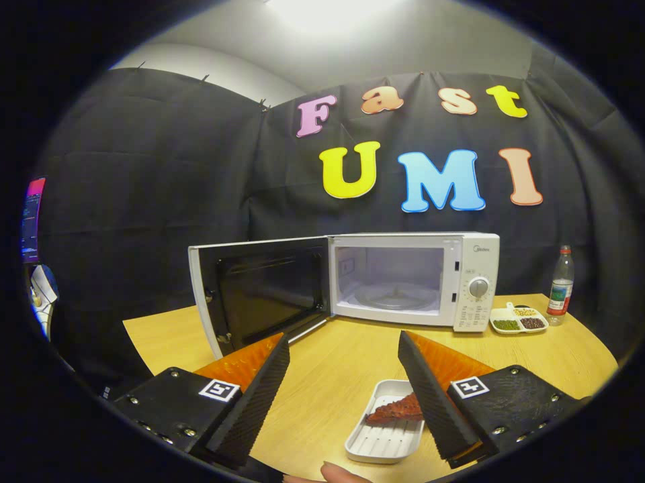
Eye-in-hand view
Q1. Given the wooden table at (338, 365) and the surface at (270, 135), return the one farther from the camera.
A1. surface at (270, 135)

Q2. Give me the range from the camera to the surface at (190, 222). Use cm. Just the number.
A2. 93.2

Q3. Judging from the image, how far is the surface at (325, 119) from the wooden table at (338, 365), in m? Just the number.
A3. 1.274

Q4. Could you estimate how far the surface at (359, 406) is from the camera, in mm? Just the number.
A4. 190

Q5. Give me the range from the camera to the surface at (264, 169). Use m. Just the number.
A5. 1.190

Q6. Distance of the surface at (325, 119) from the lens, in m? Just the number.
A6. 1.063

